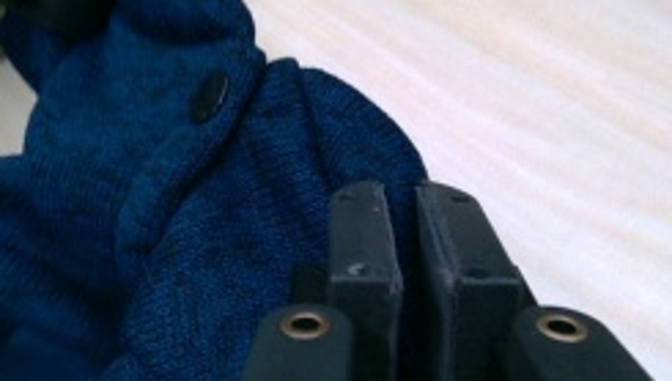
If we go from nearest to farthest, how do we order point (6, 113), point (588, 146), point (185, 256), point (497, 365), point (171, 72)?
point (497, 365) → point (185, 256) → point (171, 72) → point (588, 146) → point (6, 113)

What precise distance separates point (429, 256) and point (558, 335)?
0.074 feet

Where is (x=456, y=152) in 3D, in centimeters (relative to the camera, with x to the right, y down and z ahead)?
(5.3, -1.7, 25.9)

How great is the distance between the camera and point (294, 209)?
0.105 metres

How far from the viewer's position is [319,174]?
0.354 ft

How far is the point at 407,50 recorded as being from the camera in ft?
0.986

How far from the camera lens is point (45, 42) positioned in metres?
0.162

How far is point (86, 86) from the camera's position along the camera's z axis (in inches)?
5.70

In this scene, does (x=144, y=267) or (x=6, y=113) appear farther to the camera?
(x=6, y=113)

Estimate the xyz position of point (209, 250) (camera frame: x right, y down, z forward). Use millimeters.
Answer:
(-21, 10, 98)

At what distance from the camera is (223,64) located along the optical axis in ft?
0.422

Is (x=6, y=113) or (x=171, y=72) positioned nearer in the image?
(x=171, y=72)

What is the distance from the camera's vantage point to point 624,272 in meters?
0.220

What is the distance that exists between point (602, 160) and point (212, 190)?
0.198 metres

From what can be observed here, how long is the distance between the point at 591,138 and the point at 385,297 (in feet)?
0.713

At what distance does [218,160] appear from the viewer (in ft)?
0.373

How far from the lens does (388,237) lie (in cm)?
8.3

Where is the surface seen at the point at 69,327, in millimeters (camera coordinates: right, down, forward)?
(-63, 32, 141)

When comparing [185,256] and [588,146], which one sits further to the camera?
[588,146]

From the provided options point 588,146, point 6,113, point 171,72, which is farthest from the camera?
point 6,113

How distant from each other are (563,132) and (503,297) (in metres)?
0.209

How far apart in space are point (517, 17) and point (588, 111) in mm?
72

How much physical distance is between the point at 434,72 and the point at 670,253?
13.1cm
